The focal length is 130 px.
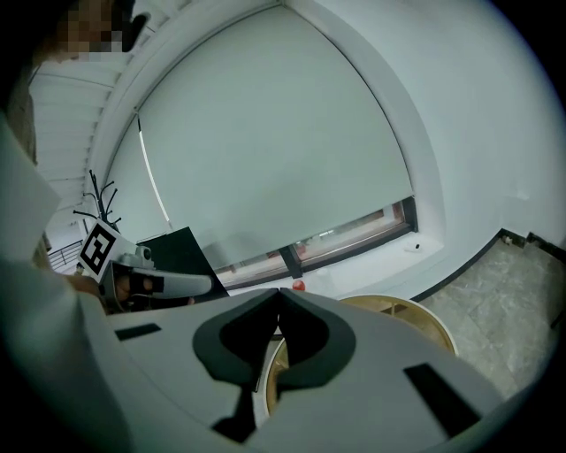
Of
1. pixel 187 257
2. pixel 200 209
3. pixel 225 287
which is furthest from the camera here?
pixel 225 287

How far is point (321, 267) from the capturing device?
929mm

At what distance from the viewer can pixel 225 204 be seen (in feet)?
2.70

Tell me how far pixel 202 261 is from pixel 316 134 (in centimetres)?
94.0

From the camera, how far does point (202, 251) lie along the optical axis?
970mm

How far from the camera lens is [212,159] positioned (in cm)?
76.0

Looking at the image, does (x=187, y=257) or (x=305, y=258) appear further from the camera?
(x=305, y=258)

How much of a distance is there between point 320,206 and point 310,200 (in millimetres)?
64

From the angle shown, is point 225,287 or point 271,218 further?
point 225,287

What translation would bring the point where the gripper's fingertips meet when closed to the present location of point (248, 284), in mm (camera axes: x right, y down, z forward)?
(-278, 455, 988)

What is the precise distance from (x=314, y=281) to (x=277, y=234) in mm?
356

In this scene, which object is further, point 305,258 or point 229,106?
point 305,258

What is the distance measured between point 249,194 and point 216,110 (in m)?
0.62

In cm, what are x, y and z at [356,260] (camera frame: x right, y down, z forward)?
(49.7, 23.1, 81.2)

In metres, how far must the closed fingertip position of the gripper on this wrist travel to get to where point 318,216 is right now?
0.68

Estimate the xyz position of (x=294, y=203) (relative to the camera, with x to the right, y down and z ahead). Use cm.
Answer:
(7.3, -12.8, 74.3)

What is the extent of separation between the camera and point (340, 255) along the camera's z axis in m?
0.88

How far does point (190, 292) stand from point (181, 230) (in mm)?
661

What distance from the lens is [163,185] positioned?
88.9 cm

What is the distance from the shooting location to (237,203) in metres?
0.81

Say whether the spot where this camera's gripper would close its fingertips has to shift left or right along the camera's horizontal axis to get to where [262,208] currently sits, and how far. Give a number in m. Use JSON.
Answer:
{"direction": "left", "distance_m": 0.110}

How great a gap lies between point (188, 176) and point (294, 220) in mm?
813

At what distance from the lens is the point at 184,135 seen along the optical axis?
745mm

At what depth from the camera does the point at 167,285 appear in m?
0.12

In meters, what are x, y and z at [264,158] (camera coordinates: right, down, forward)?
(-0.096, -0.377, 0.706)

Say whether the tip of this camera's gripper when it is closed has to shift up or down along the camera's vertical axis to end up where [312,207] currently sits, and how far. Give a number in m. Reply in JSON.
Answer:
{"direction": "up", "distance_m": 0.155}

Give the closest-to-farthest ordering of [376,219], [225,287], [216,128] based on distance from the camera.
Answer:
[216,128] → [376,219] → [225,287]
